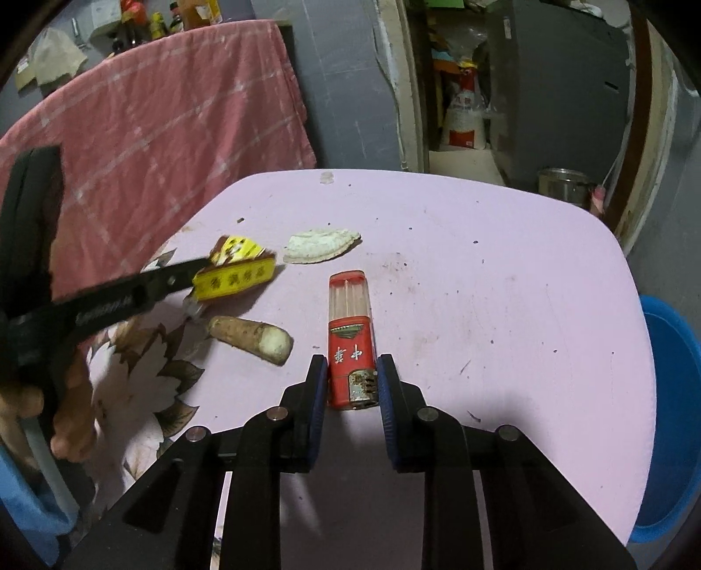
Question: How far into the scene is the brown root stub at (249, 336), counting from the camera?
Answer: It's 14.0cm away.

Question: As seen in the photo, which lies farther from the camera: point (292, 493) or the wrapper at (236, 270)?
Answer: I think the wrapper at (236, 270).

Question: Please compute the straight-line distance between point (340, 80) and the crust at (322, 245).
Answer: Roughly 55.5cm in a straight line.

Question: need distance point (352, 158) to the brown root stub at (249, 336)
Answer: roughly 65.9cm

Question: What's the depth to the pink cloth at (175, 119)?
Answer: It's roughly 25.0cm from the lens.

Question: Point (352, 158) and the red lighter at (352, 337): which one is nearer to the camera?
Answer: That would be the red lighter at (352, 337).

Question: between point (388, 404) and point (238, 133) which is further from camera
Answer: Looks like point (238, 133).

Question: How far away from the viewer does the crust at (322, 245) sit?
Answer: About 19.2cm from the camera.

